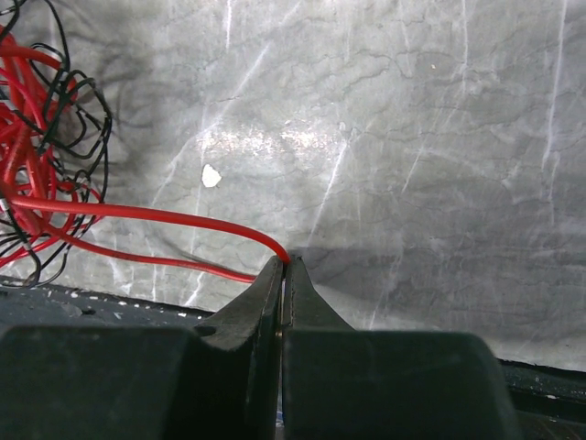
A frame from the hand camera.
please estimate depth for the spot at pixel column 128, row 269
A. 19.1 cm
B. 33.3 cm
A. 19.1 cm
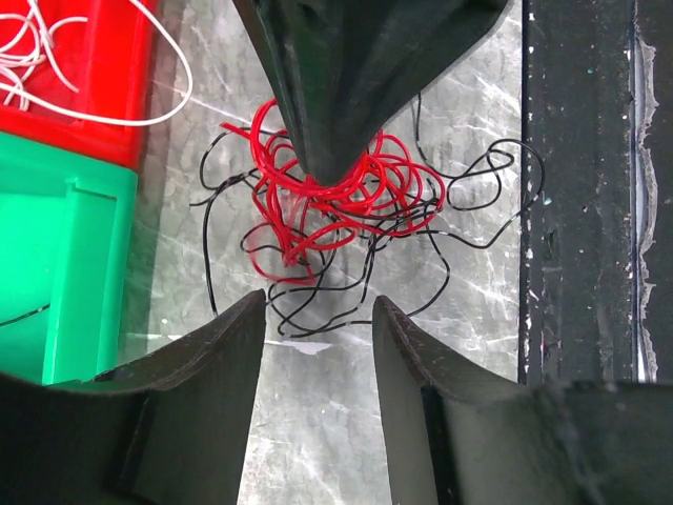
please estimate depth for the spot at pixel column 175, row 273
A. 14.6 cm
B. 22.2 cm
B. 22.2 cm
